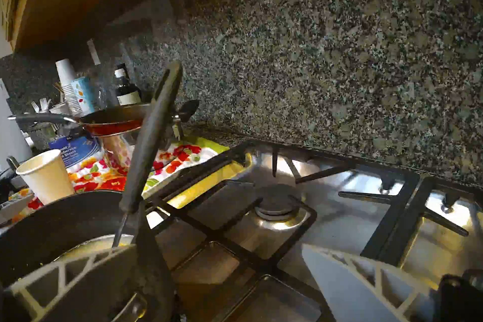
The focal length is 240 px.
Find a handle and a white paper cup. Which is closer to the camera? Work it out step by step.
Handle: at (157, 118), depth ≈ 18.1 cm
White paper cup: at (43, 171), depth ≈ 37.2 cm
Comparison: 18.1 < 37.2
Closer: handle
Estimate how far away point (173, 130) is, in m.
0.53
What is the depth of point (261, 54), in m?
0.45
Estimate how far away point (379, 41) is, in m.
0.30
